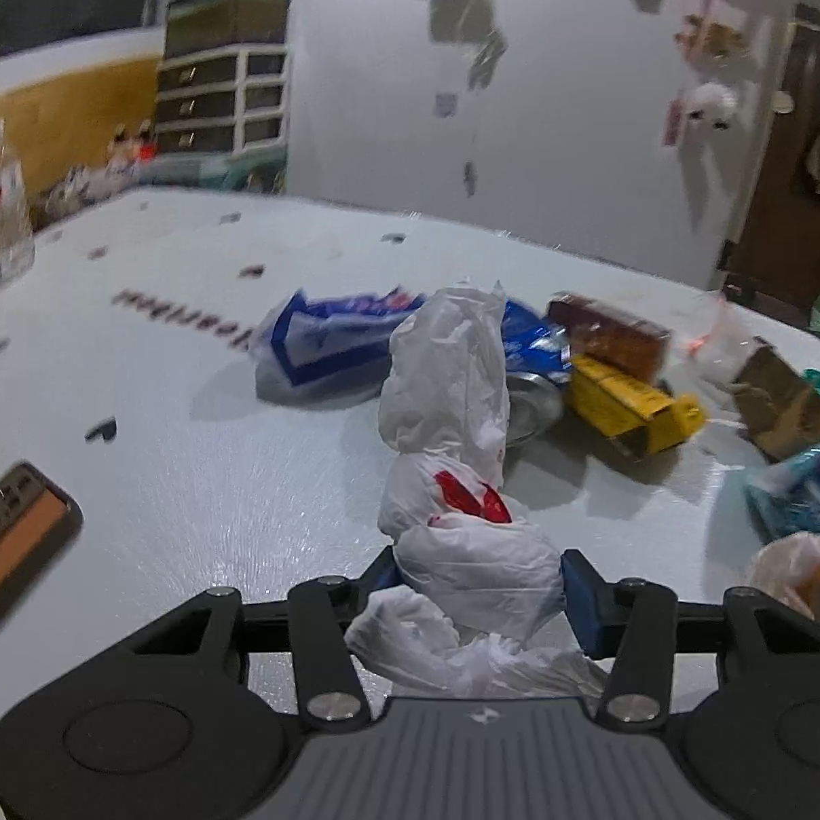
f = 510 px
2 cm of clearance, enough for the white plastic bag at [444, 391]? no
